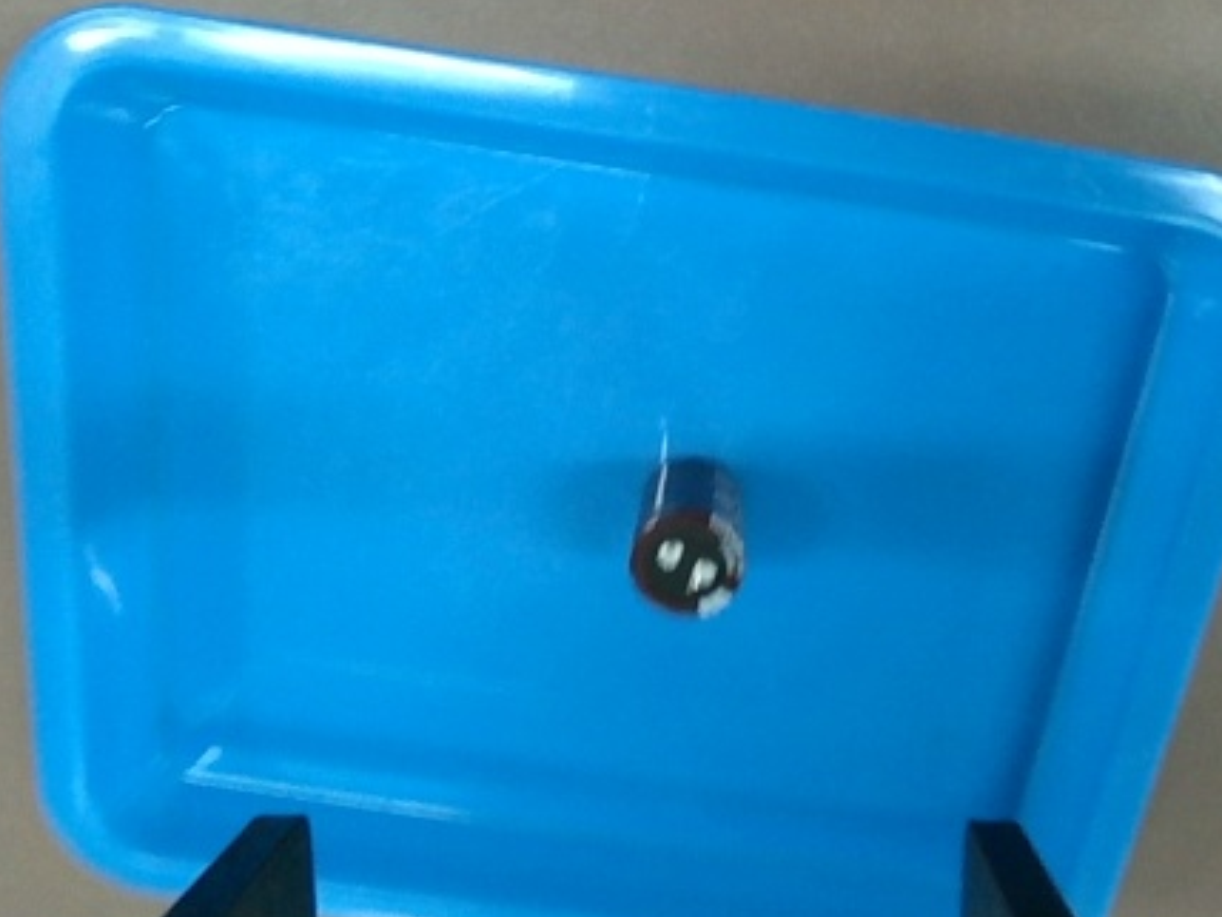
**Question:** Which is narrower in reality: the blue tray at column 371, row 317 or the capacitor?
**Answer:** the capacitor

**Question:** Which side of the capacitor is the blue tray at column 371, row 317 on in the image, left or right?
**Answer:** left

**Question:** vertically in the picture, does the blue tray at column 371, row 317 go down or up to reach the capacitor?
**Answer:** down

